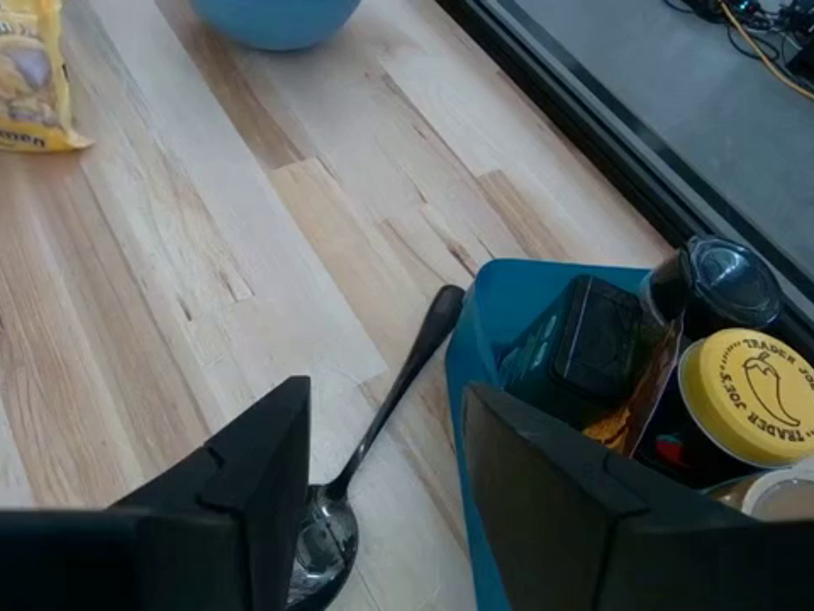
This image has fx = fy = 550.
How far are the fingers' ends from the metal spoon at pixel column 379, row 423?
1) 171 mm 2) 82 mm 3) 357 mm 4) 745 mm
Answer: 1
